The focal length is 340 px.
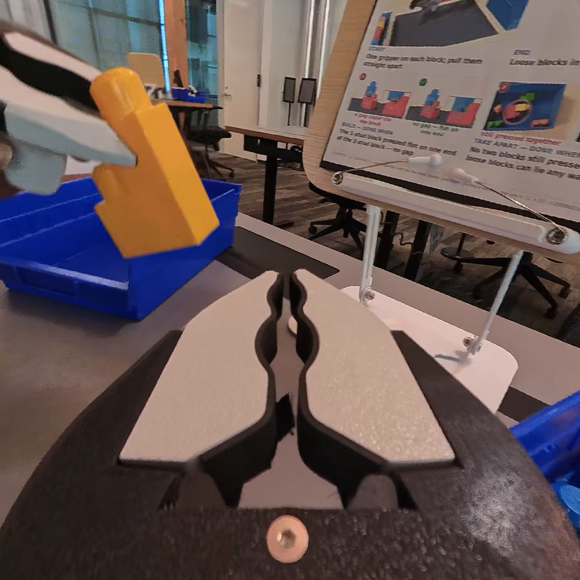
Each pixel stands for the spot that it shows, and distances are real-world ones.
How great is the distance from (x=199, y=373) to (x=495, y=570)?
0.063 meters

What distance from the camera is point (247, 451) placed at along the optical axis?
0.224 ft

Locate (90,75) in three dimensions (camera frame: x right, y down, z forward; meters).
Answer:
(-0.118, -0.126, 0.205)

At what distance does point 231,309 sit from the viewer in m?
0.103

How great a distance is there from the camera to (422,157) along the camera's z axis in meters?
0.302

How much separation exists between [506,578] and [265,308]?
3.01 inches

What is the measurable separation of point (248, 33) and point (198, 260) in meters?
5.775

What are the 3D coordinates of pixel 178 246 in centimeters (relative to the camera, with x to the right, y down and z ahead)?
(-7.1, -2.7, 21.7)

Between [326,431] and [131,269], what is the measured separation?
32.8cm

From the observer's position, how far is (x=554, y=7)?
0.257m

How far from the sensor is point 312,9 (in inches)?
183.32

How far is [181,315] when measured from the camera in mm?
405

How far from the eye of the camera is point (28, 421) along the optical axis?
0.856 feet

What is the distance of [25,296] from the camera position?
407 millimetres

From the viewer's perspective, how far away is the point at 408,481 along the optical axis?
0.060 meters

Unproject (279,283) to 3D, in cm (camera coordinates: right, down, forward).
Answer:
(-0.4, -0.2, 11.8)
